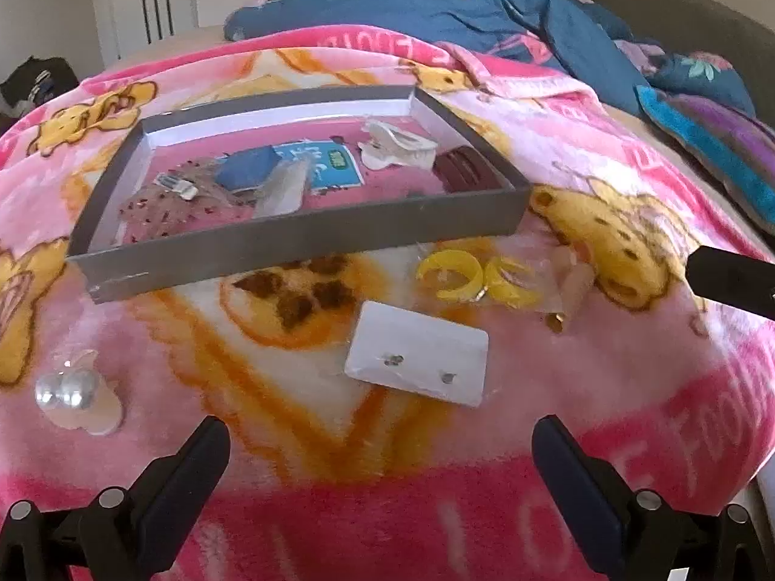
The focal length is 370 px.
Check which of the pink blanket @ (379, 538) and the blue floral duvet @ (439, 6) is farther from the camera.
the blue floral duvet
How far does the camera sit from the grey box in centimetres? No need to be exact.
21 centimetres
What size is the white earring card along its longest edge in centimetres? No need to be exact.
6 centimetres
